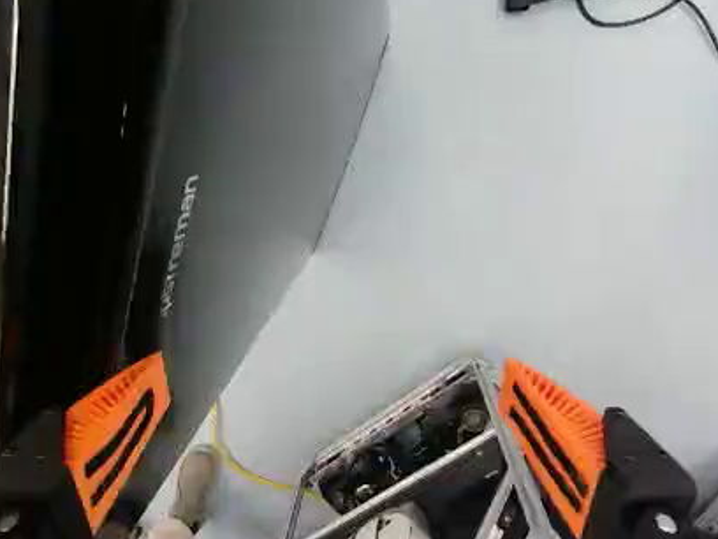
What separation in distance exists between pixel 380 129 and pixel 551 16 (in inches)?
14.14

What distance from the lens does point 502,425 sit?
691 millimetres

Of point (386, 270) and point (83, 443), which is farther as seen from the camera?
point (386, 270)

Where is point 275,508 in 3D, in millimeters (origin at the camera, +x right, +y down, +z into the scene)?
(-240, 684, 1175)

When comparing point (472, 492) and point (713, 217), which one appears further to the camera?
point (713, 217)

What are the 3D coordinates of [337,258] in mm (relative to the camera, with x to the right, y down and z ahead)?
(-50, -24, 942)

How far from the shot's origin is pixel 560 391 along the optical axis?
0.15 meters

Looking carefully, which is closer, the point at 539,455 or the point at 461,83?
the point at 539,455

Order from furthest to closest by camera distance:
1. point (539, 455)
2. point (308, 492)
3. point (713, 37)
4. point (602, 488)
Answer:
point (308, 492) → point (713, 37) → point (539, 455) → point (602, 488)

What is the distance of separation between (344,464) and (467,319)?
1.481ft

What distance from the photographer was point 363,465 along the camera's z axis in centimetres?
97.3

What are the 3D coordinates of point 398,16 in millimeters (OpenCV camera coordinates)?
(74, -483, 817)

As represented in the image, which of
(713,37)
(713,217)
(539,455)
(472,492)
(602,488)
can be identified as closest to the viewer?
(602,488)

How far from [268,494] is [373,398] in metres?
0.45

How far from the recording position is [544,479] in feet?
0.48

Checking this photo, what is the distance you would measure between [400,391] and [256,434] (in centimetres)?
40.7

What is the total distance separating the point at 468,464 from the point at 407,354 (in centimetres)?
33.5

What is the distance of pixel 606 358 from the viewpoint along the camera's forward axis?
983 mm

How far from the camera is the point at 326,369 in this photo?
1.03m

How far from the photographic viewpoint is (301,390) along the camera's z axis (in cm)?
105.4

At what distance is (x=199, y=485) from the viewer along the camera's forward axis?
3.542 feet

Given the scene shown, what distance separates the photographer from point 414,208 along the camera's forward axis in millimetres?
905

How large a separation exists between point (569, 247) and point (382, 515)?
644 mm
